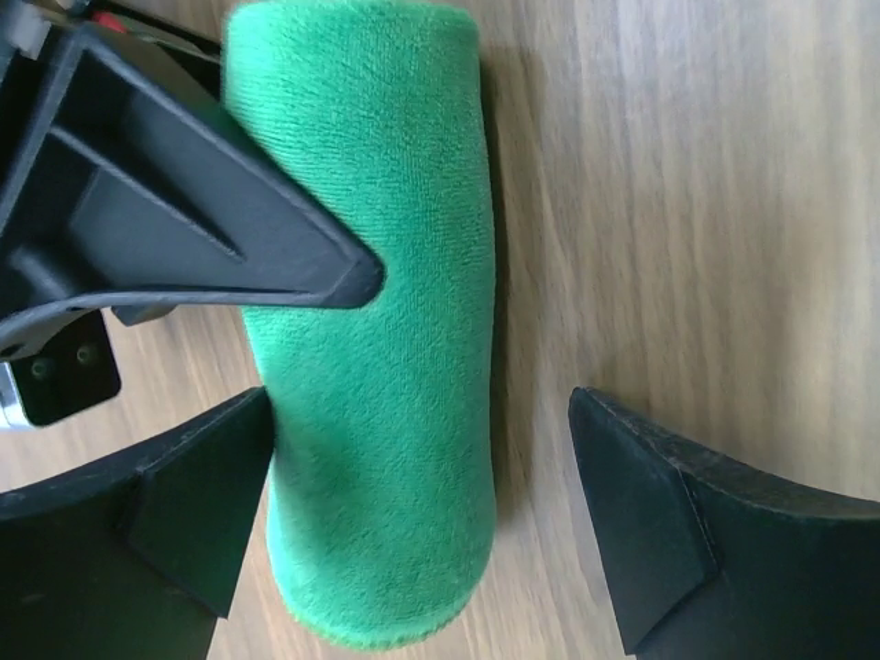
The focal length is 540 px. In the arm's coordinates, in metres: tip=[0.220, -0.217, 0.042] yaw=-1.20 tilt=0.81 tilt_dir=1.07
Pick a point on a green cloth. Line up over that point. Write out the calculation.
Green cloth: at (359, 92)
Spot straight below the gripper: (422, 396)
Offset right in the picture ≈ 0.000 m
Offset up in the picture ≈ 0.075 m
Picture right, in the arm's axes = (cos(yaw), sin(yaw)) = (cos(-1.20), sin(-1.20)) = (0.362, -0.932)
Picture up, in the arm's axes = (-sin(yaw), cos(yaw)) = (0.932, 0.362)
Move = offset right × picture right + offset up × picture up = 0.000 × (0.362, -0.932) + 0.075 × (0.932, 0.362) = (0.070, 0.027) m
Goal = tip + move = (0.220, -0.217) + (0.070, 0.027) = (0.290, -0.190) m
Length of the move = √(0.070² + 0.027²) = 0.075 m
Lined up already (within 0.02 m)? 0.075 ≥ 0.02, so no
